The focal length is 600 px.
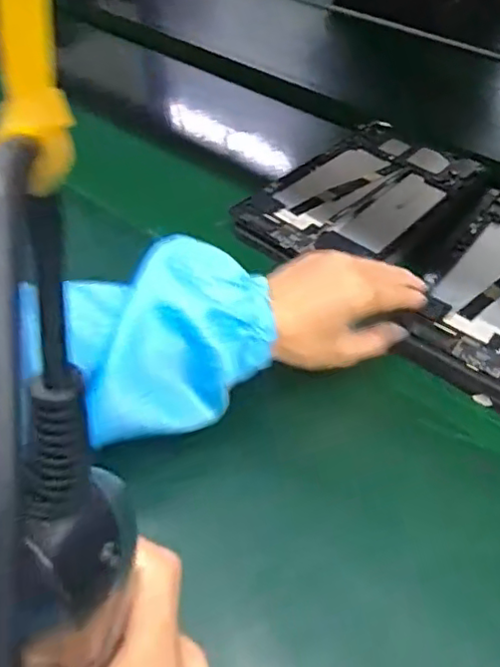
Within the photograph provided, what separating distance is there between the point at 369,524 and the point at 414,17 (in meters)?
0.871

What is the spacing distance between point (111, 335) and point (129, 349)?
14mm

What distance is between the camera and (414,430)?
417mm

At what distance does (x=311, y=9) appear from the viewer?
3.309 feet

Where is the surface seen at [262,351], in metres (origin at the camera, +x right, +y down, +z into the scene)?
(0.011, 0.007, 0.404)

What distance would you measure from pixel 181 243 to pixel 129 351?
0.077m

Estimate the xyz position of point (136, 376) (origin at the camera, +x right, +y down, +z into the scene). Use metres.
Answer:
(-0.062, 0.019, 0.387)

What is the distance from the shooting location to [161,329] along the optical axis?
0.377 meters

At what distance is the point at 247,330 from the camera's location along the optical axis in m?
0.396

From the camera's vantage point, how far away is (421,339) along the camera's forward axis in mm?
451

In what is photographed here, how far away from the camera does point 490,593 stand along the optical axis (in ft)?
1.175

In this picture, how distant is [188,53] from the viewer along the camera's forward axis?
853 mm

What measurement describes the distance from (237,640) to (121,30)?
88.0 cm

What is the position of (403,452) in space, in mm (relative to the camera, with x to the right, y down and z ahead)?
(103, 73, 409)

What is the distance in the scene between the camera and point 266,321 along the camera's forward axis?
1.315ft

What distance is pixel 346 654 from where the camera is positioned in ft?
1.172

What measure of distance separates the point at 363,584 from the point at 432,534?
49 millimetres
